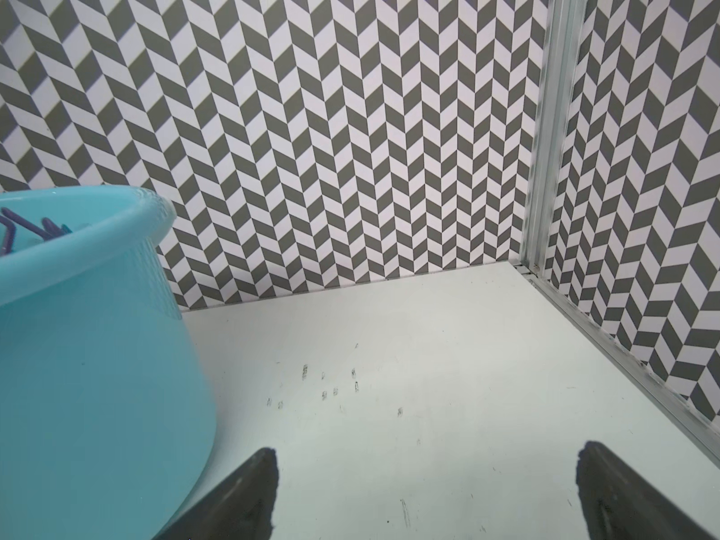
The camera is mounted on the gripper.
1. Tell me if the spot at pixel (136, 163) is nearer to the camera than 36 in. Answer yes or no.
Yes
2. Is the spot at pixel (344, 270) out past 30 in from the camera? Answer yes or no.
No
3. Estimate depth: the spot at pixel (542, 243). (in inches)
Around 18.3 in
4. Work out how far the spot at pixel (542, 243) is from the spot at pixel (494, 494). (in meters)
Around 0.392 m
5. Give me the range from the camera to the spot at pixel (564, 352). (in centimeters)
Around 29.9 cm
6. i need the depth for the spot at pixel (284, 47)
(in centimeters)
Around 37.9 cm
